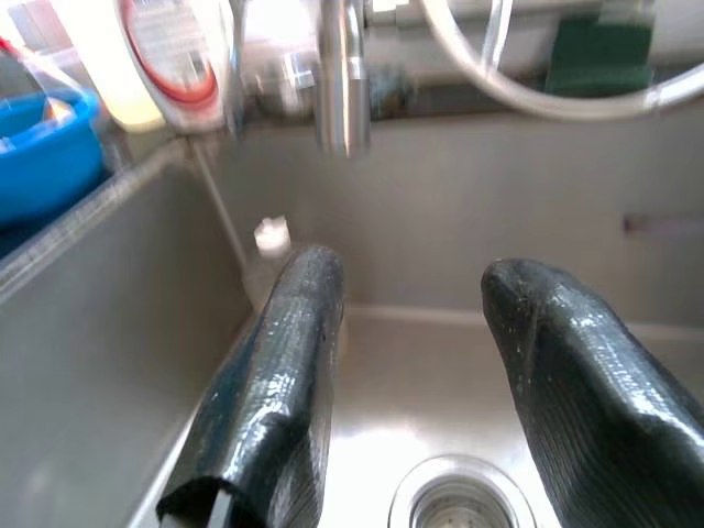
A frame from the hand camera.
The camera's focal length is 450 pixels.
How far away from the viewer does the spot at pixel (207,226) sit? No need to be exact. ~436 mm
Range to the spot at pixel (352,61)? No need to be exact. ~172 mm
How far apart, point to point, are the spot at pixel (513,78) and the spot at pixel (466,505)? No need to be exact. ~326 mm
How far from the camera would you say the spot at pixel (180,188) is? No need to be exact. ~400 mm
